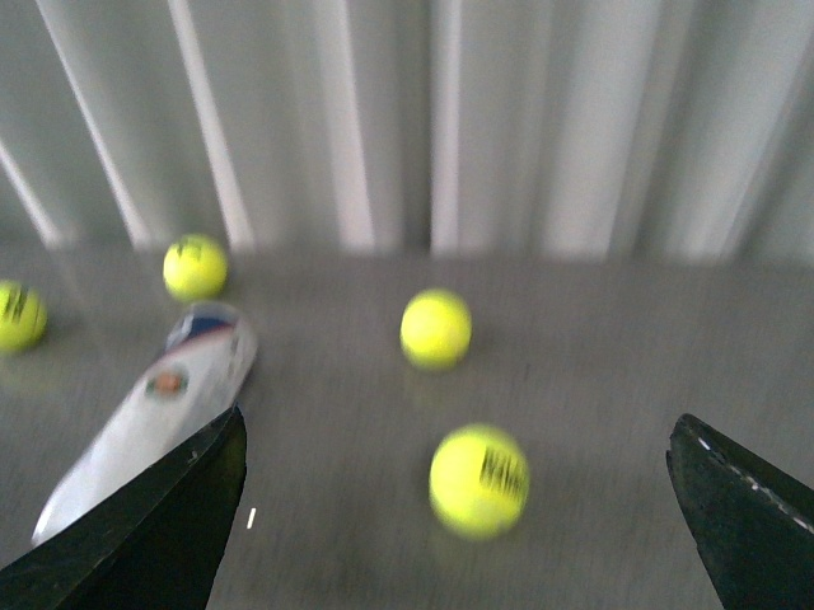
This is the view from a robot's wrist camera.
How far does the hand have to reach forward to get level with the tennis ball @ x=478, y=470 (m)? 0.155 metres
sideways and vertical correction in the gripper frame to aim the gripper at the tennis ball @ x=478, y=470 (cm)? right: 3.7 centimetres, down: 18.3 centimetres
